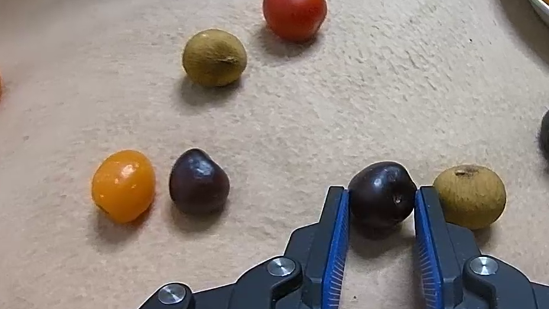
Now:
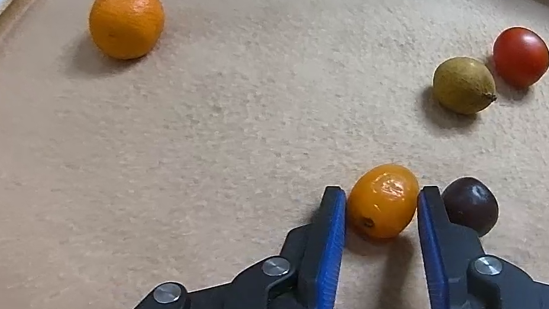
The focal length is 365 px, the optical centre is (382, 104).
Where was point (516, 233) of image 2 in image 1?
[272, 201]
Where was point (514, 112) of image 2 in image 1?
[287, 68]
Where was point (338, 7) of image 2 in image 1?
[121, 21]
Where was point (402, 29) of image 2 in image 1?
[174, 22]
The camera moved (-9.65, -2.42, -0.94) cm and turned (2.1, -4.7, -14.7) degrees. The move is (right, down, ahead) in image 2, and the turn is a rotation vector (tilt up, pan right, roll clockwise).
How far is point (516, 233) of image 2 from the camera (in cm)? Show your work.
In image 1: (272, 201)
Lens distortion: too large to triangulate
Depth by eye ~ 13.9 cm
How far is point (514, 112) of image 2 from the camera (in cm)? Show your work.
In image 1: (287, 68)
Lens distortion: too large to triangulate
Depth by eye ~ 18.2 cm
